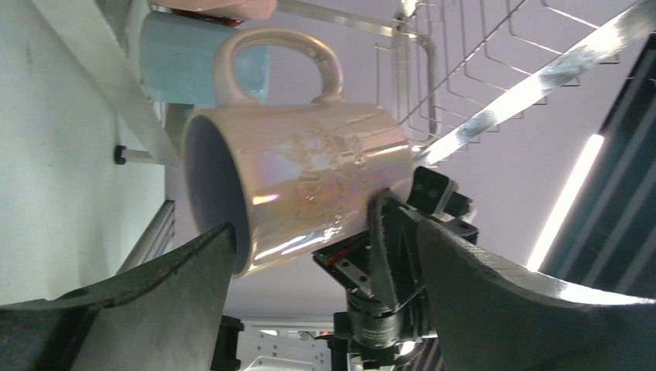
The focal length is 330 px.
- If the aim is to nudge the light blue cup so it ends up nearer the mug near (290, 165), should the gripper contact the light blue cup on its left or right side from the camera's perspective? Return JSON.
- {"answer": "left"}
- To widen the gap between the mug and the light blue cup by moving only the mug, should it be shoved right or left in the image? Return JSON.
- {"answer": "right"}
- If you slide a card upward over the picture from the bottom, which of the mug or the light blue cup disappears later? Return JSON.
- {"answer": "the light blue cup"}
